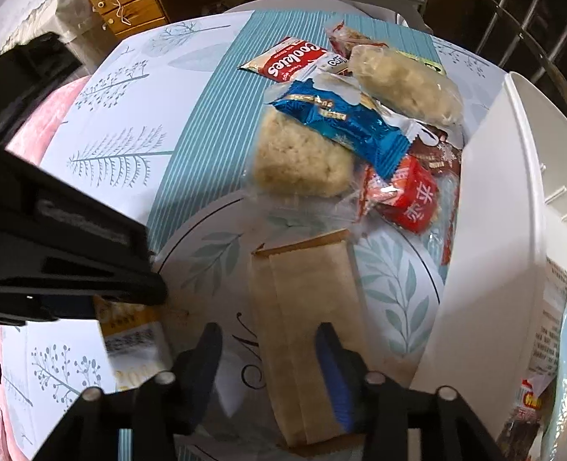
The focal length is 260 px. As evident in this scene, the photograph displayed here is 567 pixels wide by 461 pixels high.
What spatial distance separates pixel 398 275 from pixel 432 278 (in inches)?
1.05

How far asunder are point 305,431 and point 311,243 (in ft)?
0.393

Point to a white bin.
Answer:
(518, 208)

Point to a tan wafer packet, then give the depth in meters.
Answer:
(305, 334), 0.142 meters

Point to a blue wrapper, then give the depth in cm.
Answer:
[343, 126], 13.7 cm

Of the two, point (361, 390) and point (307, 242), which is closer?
point (361, 390)

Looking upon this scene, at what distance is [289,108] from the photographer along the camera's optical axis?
0.468ft

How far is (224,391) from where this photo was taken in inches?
5.42

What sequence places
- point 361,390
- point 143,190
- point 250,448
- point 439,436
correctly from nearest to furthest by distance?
point 439,436 < point 361,390 < point 250,448 < point 143,190

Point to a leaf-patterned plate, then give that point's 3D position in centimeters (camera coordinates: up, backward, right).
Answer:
[392, 292], at (-3.7, -15.0, 7.0)

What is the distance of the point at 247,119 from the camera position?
196mm

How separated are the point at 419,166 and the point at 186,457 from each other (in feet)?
0.847

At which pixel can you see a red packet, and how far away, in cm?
(414, 200), 13.9 cm

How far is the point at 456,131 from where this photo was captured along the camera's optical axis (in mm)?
172

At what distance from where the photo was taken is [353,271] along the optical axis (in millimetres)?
155

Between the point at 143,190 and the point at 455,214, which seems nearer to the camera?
the point at 455,214

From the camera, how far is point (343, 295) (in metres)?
0.149

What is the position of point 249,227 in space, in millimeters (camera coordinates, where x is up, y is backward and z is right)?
(2, -168, -23)

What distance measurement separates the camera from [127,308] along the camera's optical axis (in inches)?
5.14

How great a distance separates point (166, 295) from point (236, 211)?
0.247 ft

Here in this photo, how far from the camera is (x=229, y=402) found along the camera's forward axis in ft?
0.444

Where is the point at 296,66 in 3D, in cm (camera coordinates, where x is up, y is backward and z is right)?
(14.7, -19.5, 1.4)
